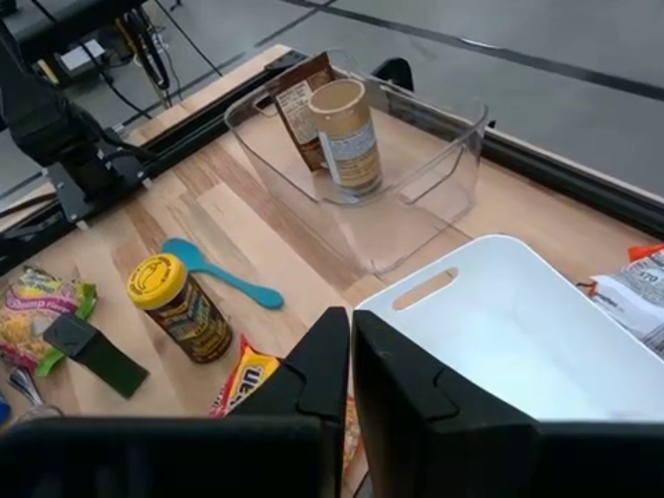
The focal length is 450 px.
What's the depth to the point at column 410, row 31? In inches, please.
The depth is 111.2 in.
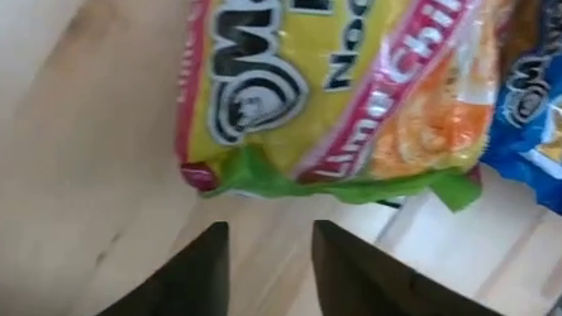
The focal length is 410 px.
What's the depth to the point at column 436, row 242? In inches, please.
The depth is 7.5 in.
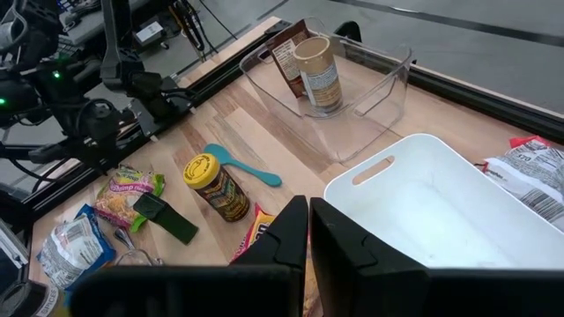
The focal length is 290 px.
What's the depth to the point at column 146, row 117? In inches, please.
The depth is 26.3 in.
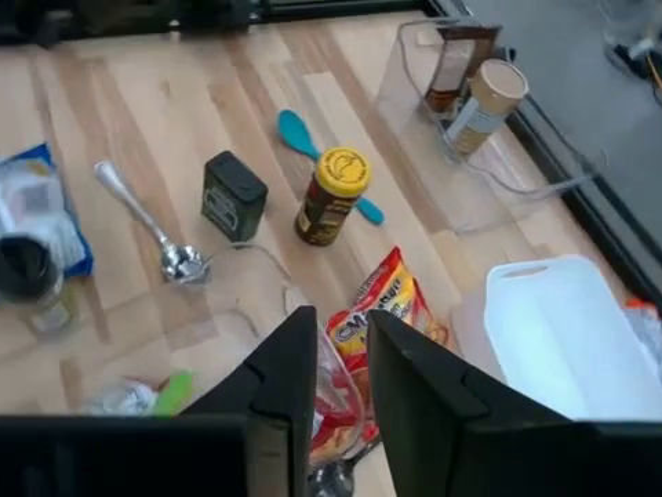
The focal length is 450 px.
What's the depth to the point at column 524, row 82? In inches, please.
The depth is 20.6 in.
